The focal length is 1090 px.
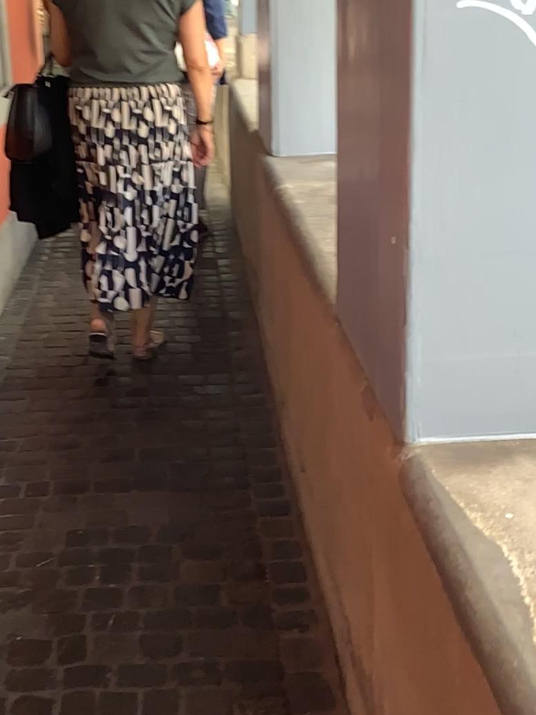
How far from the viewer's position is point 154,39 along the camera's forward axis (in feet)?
10.8

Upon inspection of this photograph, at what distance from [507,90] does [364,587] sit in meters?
0.85

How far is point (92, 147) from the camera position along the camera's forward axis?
3416mm

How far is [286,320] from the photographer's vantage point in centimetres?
284

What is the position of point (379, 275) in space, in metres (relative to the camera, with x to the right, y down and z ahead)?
(0.17, -0.13, 1.68)

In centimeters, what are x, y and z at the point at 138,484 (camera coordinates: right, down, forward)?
(-35, 34, 297)

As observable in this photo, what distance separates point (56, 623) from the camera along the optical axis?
93.8 inches

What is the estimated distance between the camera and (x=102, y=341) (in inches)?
147

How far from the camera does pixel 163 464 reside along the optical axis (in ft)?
10.1

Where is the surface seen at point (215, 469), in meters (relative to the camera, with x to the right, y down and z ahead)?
(-0.15, 0.31, 3.06)

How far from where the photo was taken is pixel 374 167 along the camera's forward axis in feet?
5.31

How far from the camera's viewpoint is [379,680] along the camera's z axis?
1784 mm

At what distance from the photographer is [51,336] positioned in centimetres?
395
